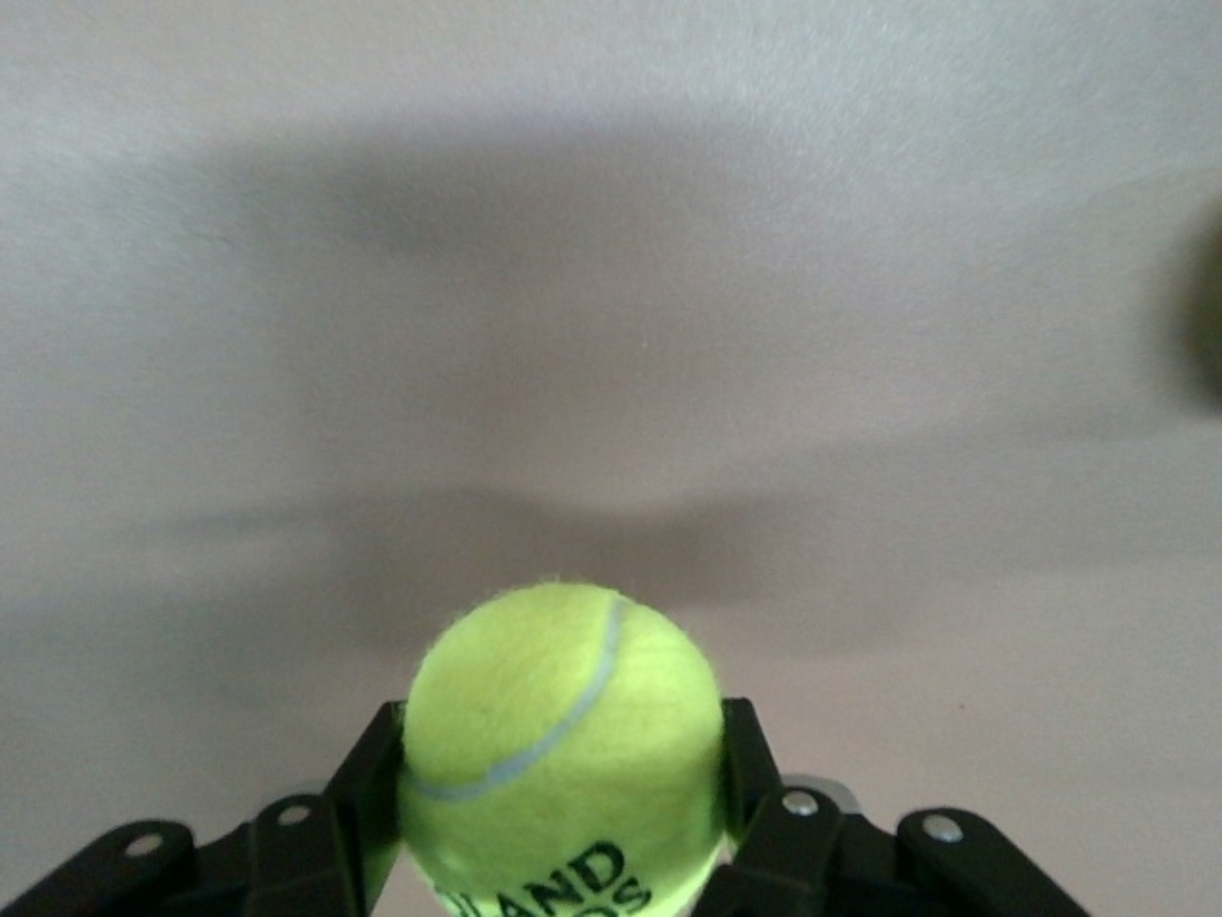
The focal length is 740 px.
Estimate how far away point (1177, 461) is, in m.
0.200
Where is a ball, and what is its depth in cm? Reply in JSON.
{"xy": [562, 778], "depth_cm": 11.8}
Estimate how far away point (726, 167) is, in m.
0.174
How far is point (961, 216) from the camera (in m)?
0.177
